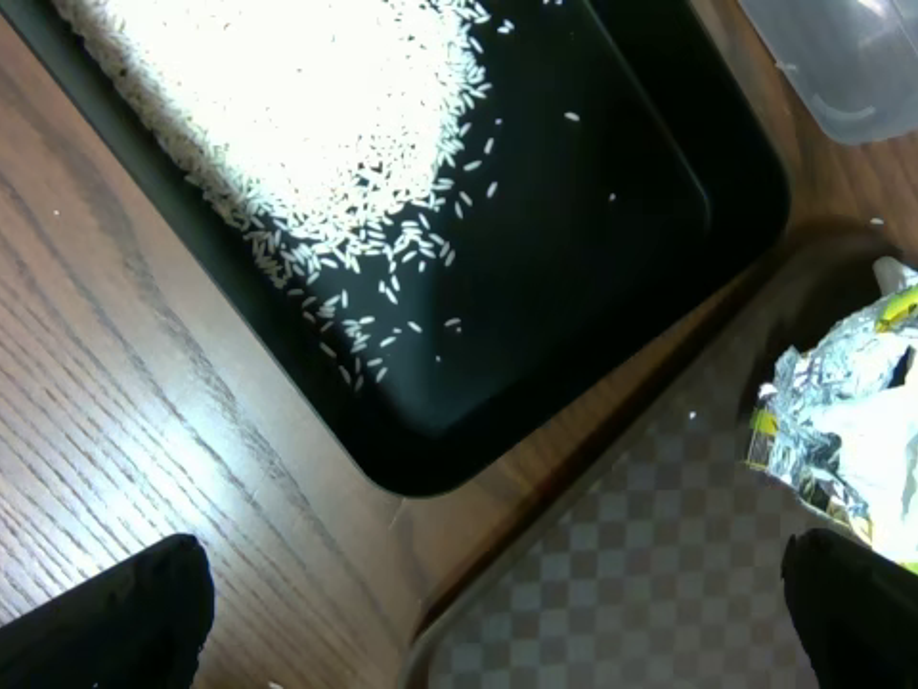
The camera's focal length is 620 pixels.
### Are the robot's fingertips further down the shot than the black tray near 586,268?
yes

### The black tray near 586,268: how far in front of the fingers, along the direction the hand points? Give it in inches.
about 7 in

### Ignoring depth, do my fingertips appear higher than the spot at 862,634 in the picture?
yes

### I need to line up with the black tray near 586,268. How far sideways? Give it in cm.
right 4 cm

